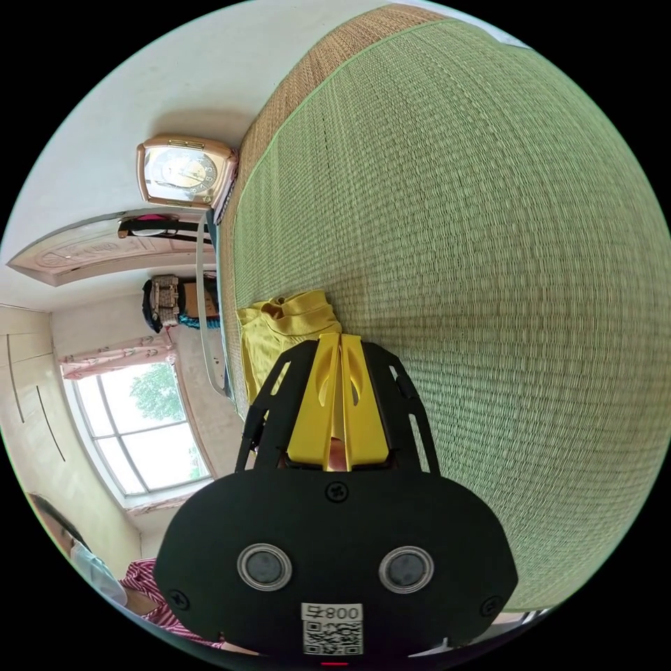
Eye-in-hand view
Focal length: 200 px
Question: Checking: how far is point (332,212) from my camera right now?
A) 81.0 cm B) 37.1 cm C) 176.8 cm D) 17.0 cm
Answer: D)

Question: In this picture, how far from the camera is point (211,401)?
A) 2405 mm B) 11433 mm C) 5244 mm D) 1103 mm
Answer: A)

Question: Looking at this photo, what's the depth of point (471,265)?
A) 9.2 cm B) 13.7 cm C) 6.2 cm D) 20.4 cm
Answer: A)

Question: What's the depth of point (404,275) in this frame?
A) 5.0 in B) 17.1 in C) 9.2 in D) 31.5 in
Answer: A)

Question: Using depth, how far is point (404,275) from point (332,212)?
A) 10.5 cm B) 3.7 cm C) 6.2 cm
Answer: A)

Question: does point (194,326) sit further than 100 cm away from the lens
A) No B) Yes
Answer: B)

